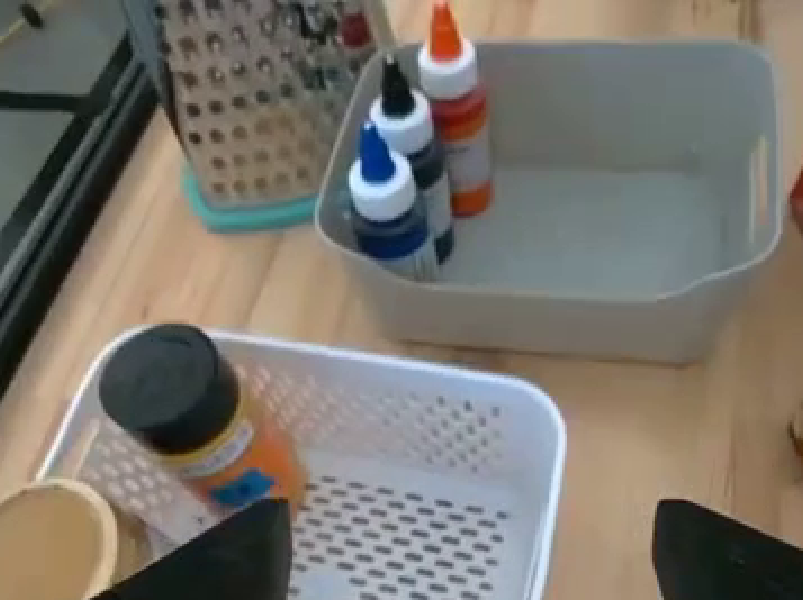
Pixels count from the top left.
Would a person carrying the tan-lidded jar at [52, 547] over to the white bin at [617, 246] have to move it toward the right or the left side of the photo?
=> right
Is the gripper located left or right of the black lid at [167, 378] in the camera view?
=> right
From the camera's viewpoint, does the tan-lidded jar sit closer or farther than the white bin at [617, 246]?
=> closer
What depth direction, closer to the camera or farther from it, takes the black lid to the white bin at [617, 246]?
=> farther
